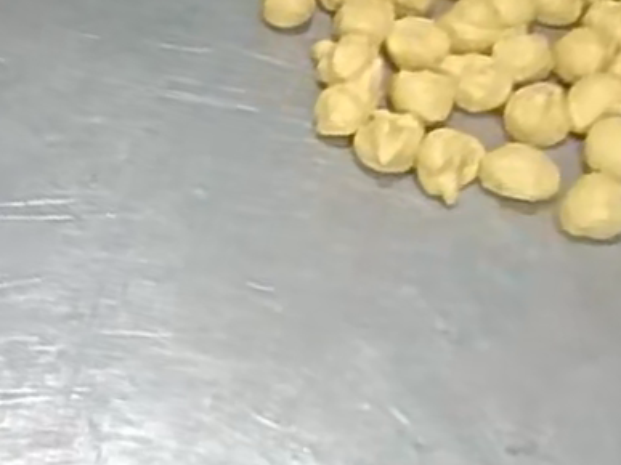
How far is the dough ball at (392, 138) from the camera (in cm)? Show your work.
Opposite edges: (351, 141), (422, 141)
Real size ≈ 3.4 cm
Size in pixels = 422 − 351 = 71 px
Focal length ≈ 1070 px
Depth = focal length × real size ÷ size in pixels = 1070 × 3.4 ÷ 71 = 51.2 cm
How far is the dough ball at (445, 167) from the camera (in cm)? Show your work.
Opposite edges: (466, 133), (442, 204)
Real size ≈ 3.6 cm
Size in pixels = √((466 − 442)² + (204 − 133)²) = 75 px
Depth = focal length × real size ÷ size in pixels = 1070 × 3.6 ÷ 75 = 51.4 cm
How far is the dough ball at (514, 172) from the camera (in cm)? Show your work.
Opposite edges: (478, 172), (560, 172)
Real size ≈ 3.9 cm
Size in pixels = 560 − 478 = 82 px
Depth = focal length × real size ÷ size in pixels = 1070 × 3.9 ÷ 82 = 50.9 cm
